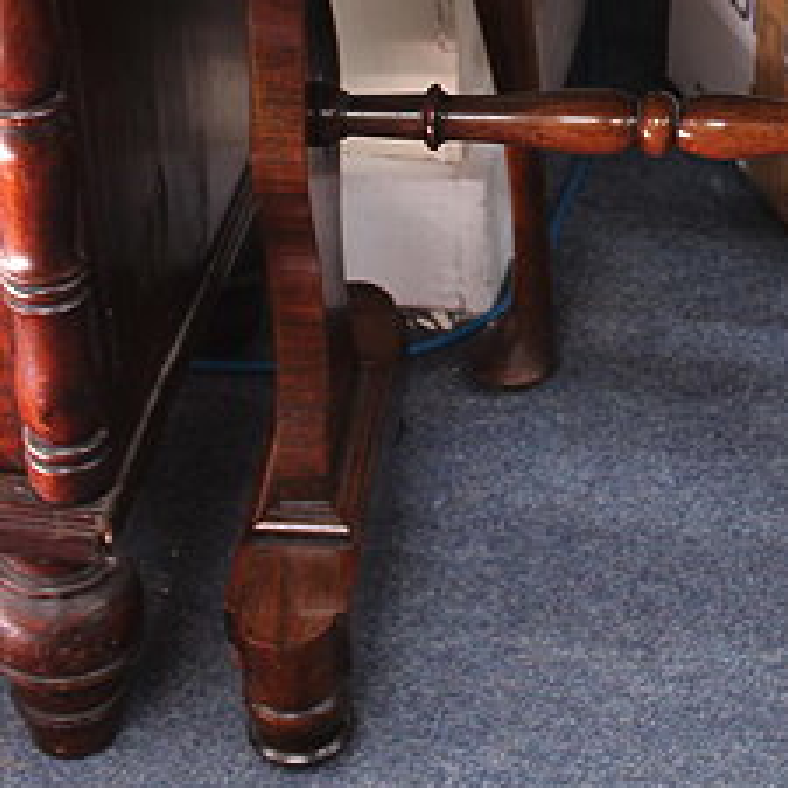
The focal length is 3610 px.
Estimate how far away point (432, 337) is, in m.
2.383
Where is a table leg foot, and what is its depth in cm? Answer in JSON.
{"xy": [313, 565], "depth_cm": 205.6}
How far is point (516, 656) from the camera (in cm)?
213.9
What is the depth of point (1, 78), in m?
1.865
